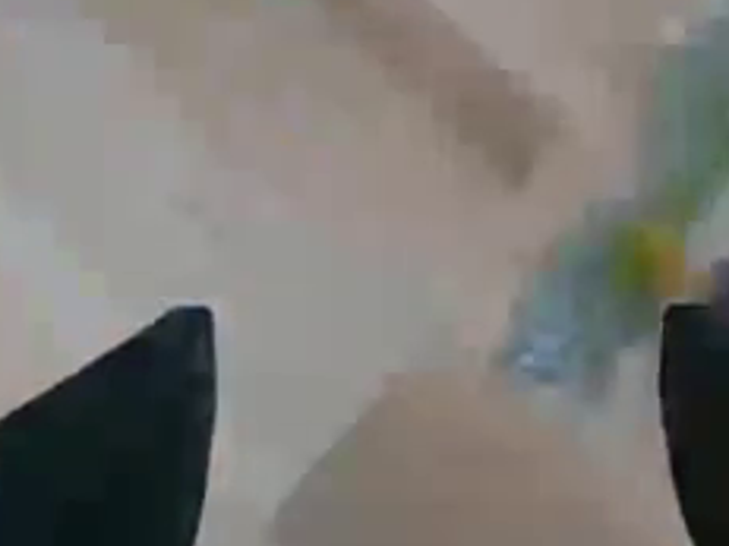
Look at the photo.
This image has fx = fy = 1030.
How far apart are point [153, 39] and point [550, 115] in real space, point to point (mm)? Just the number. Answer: 65
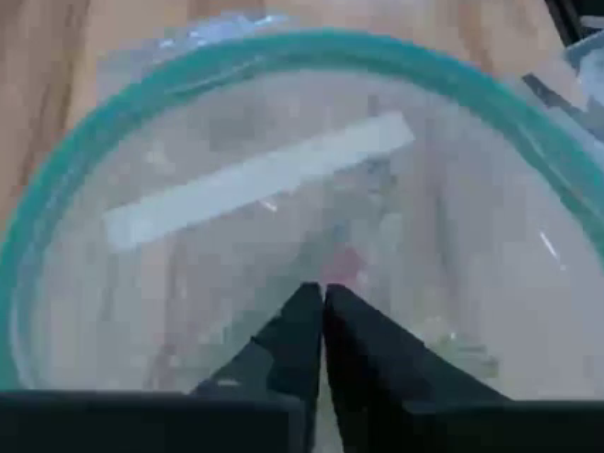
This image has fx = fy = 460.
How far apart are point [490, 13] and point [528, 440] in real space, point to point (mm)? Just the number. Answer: 311
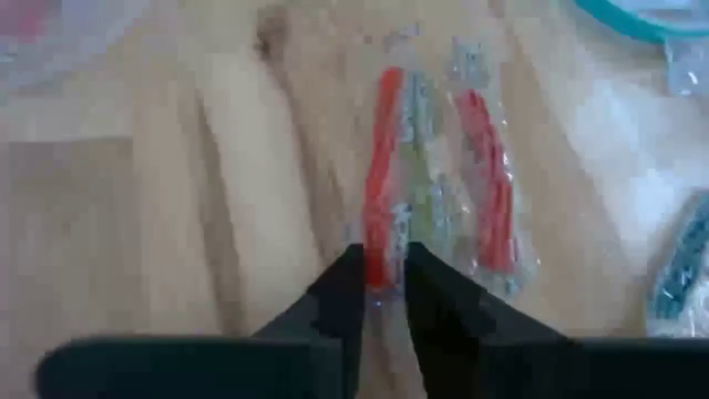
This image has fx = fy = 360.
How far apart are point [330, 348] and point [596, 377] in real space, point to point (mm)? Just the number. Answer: 27
